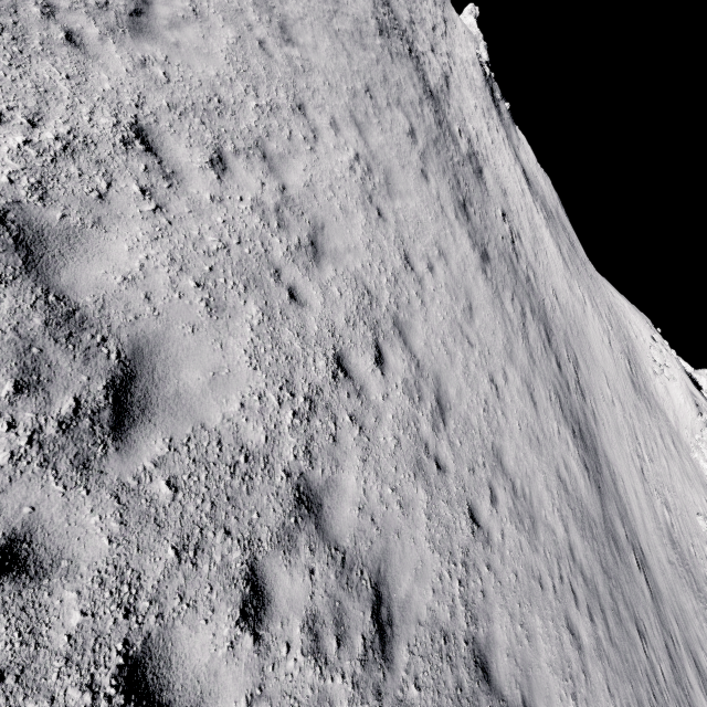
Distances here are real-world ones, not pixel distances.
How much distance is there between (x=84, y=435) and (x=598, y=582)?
44.3 feet

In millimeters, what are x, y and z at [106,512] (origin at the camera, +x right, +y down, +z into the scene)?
(-2105, 1351, 3014)

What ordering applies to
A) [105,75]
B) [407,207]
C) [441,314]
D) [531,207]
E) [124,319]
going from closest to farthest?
[124,319] → [105,75] → [441,314] → [407,207] → [531,207]

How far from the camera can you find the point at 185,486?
11.6ft

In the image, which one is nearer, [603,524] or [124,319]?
[124,319]

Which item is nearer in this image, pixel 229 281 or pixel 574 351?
pixel 229 281

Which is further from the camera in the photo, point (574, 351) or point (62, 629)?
point (574, 351)

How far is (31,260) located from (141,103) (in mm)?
2944

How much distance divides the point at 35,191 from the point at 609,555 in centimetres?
1683

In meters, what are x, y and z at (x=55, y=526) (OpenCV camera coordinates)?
(-2.32, 1.35, 2.76)

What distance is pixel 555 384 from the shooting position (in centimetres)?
1427

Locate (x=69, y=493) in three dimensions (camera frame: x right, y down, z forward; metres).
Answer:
(-2.33, 1.14, 2.89)

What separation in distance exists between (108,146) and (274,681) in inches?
242

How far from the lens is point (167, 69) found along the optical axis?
538cm

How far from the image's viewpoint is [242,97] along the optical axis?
21.0ft

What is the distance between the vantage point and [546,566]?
836 centimetres

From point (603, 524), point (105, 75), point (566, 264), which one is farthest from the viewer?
point (566, 264)

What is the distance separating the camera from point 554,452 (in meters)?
11.5

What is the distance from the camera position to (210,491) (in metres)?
3.67

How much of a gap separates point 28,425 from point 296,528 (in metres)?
2.81

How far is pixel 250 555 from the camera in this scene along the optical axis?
3.71 meters

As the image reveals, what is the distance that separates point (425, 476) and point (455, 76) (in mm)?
25319

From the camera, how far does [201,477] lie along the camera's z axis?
3664 mm
